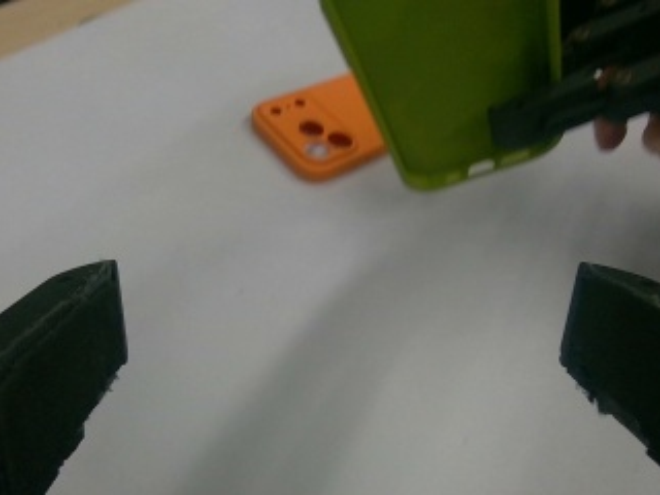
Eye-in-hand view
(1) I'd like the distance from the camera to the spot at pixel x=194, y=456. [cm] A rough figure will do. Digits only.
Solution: 18
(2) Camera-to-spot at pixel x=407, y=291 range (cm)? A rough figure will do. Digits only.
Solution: 25
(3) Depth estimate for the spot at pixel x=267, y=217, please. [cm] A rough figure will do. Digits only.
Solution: 26
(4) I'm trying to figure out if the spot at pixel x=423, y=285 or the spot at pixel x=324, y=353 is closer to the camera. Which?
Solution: spot at pixel x=324, y=353
